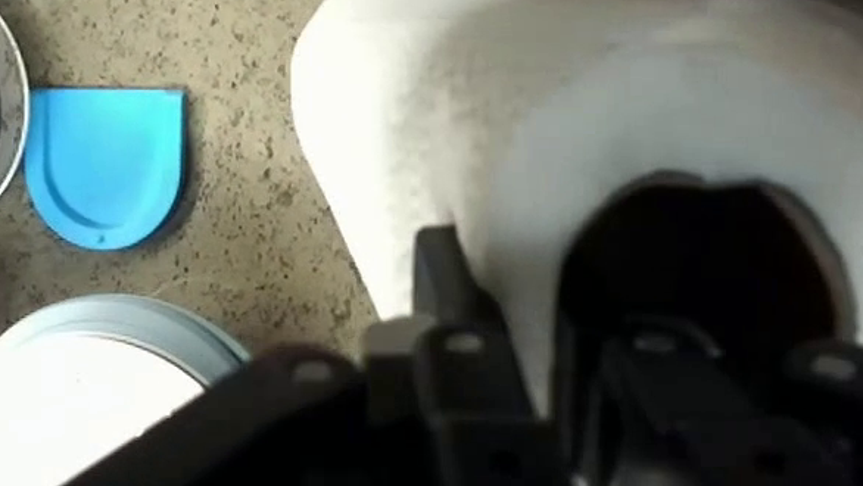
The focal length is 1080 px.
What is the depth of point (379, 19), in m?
0.237
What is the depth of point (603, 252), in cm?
16.2
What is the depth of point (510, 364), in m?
0.125
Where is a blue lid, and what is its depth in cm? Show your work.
Position in the image: (106, 131)
Edge pixels: (104, 249), (106, 90)
Size in the image = √((106 − 104)² + (249 − 90)²) = 159 px
Real size ≈ 10.1 cm
Depth = focal length × real size ÷ size in the image = 1080 × 10.1 ÷ 159 = 68.6 cm
